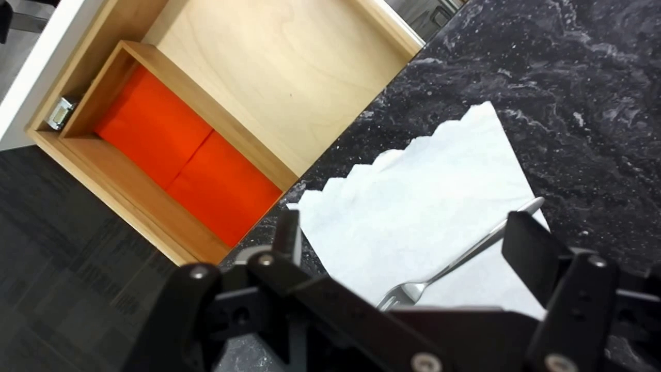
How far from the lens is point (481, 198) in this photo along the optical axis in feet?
1.075

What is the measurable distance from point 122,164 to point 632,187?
0.563m

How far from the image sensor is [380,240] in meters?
0.351

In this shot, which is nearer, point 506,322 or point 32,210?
point 506,322

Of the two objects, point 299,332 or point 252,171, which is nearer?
point 299,332

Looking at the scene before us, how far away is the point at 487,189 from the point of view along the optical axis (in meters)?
0.325

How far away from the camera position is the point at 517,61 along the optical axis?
0.297 metres

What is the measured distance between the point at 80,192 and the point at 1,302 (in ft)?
2.282

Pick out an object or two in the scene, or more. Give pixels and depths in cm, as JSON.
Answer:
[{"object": "silver fork", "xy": [459, 261], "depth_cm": 34.4}, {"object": "white napkin", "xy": [407, 201], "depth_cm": 33.7}, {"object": "open drawer", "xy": [279, 77], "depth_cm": 48.1}]

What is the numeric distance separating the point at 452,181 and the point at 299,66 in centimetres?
25.3

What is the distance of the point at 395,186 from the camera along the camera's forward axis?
0.335 meters

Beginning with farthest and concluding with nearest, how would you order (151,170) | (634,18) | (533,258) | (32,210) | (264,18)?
1. (32,210)
2. (151,170)
3. (264,18)
4. (634,18)
5. (533,258)

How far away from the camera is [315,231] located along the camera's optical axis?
35.7 centimetres

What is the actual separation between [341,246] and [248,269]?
250mm

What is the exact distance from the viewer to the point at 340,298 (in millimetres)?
90

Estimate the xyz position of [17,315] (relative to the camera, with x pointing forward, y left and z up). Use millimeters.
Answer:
(1637, 1363, -555)

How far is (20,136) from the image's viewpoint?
0.459 metres

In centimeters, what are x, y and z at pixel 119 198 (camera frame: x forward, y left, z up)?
(47.1, 26.5, -1.5)
